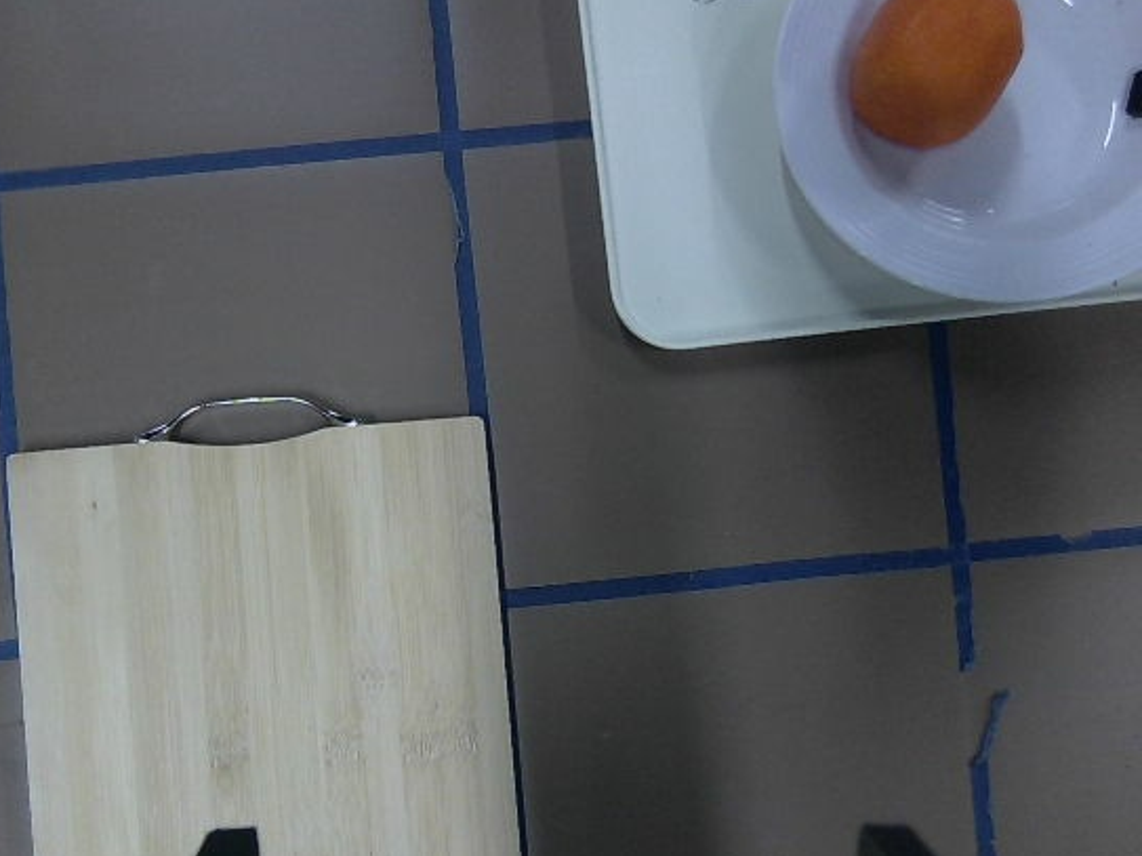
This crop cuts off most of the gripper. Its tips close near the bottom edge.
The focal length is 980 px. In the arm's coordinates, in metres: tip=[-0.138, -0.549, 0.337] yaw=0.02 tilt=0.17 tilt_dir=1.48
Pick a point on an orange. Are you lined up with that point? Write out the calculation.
Orange: at (939, 55)
Where the gripper would land: (493, 655)
Gap right in the picture ≈ 0.204 m
Gap up in the picture ≈ 0.273 m
Picture right, in the arm's axes = (cos(yaw), sin(yaw)) = (cos(0.02), sin(0.02)) = (1.000, 0.020)
Picture up, in the arm's axes = (-sin(yaw), cos(yaw)) = (-0.020, 1.000)
Move = gap right × picture right + gap up × picture up = 0.204 × (1.000, 0.020) + 0.273 × (-0.020, 1.000) = (0.199, 0.277) m
Target = tip + move = (-0.138, -0.549) + (0.199, 0.277) = (0.061, -0.272) m
Length of the move = √(0.199² + 0.277²) = 0.341 m
Lined up (within 0.02 m)? 0.341 ≥ 0.02, so no
